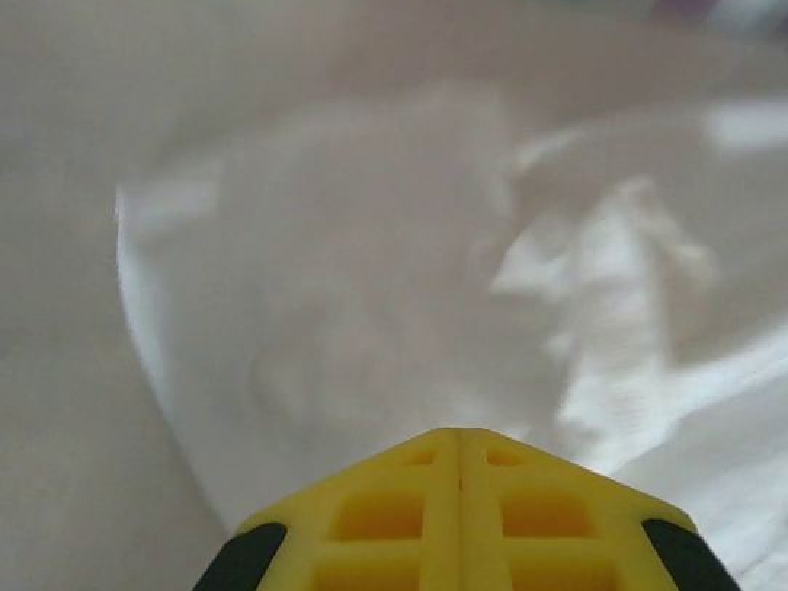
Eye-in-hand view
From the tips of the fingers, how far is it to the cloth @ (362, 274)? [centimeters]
27.2 centimeters
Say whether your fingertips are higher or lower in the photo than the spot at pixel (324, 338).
lower
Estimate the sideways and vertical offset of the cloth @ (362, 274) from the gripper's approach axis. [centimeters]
left: 5.9 centimeters, then down: 10.1 centimeters
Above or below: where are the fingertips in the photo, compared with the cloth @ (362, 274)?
below
